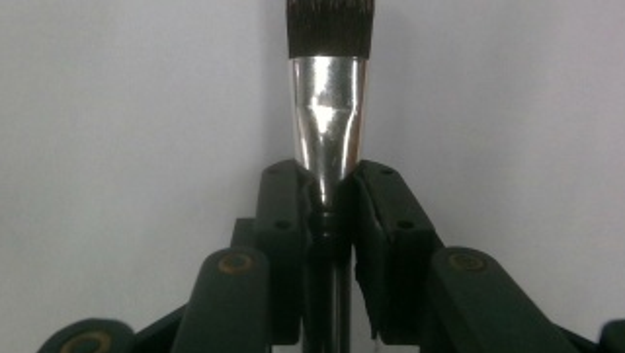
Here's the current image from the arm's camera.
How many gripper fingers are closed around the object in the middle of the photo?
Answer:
Two gripper fingers are closed around it.
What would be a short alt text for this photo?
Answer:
Dark-bristled brush between black gripper jaws
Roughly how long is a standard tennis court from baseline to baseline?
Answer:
A standard tennis court is about 23.8 metres (78 feet) long.
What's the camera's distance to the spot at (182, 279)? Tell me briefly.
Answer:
Somewhere near 4.2 inches.
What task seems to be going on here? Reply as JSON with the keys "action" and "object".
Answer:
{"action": "grasping", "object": "brush"}
